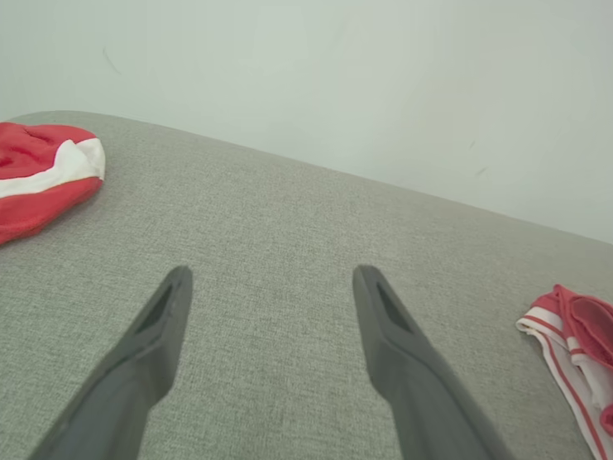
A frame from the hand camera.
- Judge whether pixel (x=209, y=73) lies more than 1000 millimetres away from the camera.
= no
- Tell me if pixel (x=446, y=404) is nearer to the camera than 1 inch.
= no
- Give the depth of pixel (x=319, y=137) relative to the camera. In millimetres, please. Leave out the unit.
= 622
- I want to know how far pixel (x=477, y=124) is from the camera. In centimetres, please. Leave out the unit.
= 60.7
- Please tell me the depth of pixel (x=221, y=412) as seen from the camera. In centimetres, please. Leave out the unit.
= 17.4
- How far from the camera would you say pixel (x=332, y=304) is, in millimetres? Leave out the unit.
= 247
